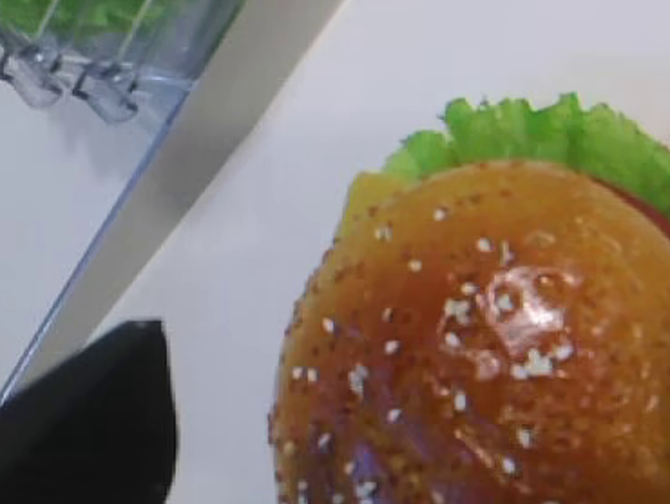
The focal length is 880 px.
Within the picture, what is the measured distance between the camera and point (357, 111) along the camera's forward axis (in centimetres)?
24.9

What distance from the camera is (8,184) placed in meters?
0.349

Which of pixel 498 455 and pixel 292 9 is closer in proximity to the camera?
pixel 498 455

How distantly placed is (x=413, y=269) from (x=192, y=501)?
16.0cm

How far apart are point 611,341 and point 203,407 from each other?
171mm

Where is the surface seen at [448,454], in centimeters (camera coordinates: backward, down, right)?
(-13.3, 3.0, 1.7)

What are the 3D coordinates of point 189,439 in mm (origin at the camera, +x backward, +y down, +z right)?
(-278, 56, -44)

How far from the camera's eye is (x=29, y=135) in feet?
1.127

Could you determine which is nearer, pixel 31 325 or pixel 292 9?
pixel 292 9

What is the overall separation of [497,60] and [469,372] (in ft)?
0.377

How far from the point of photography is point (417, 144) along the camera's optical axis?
20.8 cm

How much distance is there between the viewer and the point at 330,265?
164 millimetres

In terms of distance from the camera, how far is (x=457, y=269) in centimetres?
13.9

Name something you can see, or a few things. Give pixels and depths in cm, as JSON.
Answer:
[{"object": "bun", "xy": [502, 432], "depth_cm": 12.9}]

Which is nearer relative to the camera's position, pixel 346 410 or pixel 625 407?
pixel 625 407

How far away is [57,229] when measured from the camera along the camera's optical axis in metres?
0.329

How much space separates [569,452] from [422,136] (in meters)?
0.101

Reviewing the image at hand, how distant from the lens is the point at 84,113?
0.324 metres
